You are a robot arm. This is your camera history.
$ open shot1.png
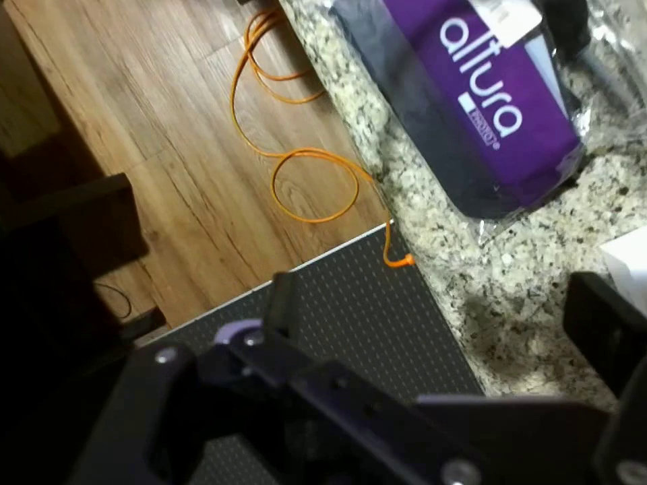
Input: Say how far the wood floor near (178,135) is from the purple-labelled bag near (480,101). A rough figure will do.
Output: 106 cm.
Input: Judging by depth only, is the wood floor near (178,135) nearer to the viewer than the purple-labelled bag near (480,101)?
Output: No.
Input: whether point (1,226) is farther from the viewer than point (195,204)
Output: No.
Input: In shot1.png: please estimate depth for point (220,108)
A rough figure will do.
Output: 123 cm.
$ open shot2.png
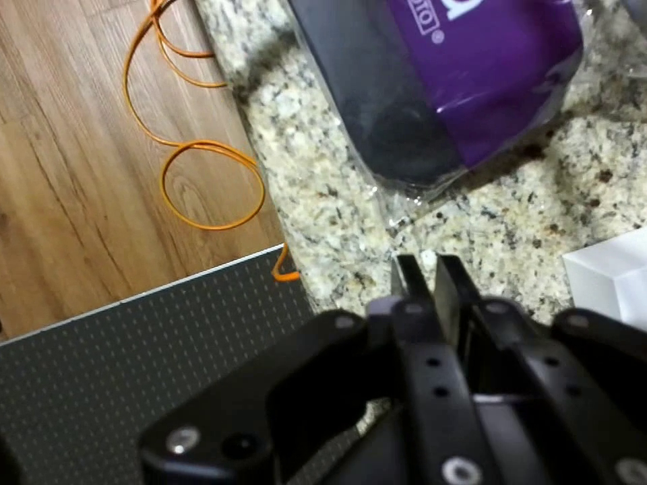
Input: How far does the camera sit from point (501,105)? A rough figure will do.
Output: 20 cm.
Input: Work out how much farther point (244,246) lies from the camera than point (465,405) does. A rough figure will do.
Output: 105 cm.
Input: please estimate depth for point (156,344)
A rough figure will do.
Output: 116 cm.
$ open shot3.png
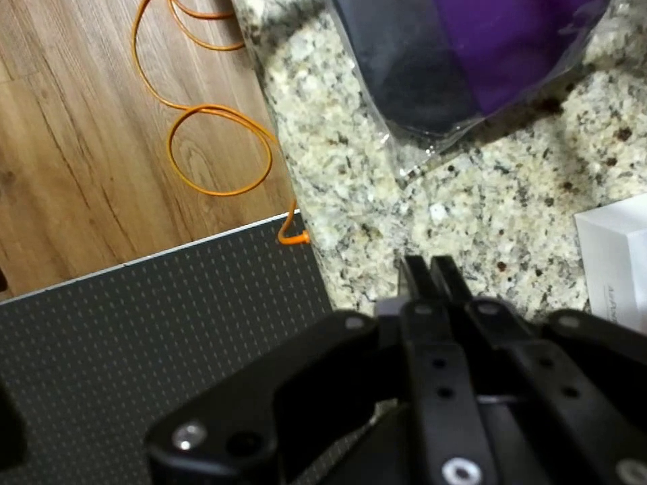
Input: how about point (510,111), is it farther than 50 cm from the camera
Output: No.
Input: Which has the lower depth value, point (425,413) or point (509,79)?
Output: Point (425,413).
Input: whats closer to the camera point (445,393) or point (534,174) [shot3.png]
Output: Point (445,393).
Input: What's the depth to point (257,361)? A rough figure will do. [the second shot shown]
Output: 11 cm.
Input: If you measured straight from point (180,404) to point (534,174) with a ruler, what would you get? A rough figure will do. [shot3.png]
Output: 116 cm.
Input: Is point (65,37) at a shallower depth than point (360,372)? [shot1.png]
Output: Yes.
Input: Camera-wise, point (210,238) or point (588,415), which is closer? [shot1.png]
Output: Point (588,415).
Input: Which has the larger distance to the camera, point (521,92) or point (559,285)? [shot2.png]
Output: Point (559,285).
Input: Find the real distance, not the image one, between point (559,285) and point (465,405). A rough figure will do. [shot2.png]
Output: 21 cm.
